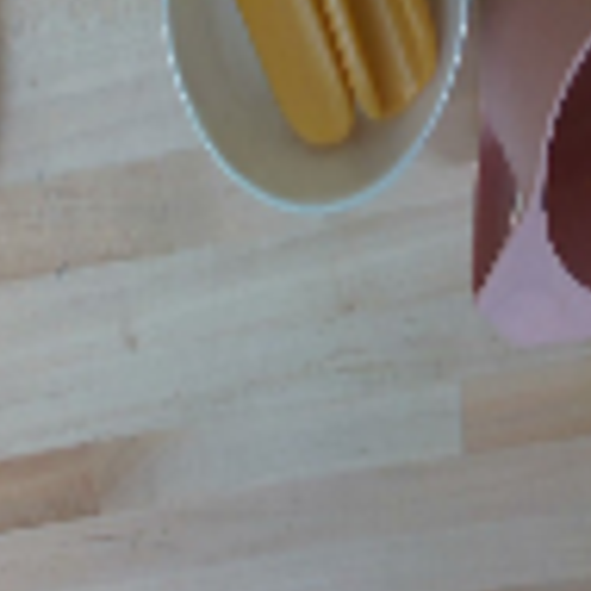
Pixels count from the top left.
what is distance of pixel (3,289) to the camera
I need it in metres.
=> approx. 0.329 m
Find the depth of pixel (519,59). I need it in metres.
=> approx. 0.259 m
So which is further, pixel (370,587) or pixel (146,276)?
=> pixel (370,587)
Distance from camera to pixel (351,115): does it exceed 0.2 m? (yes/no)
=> yes
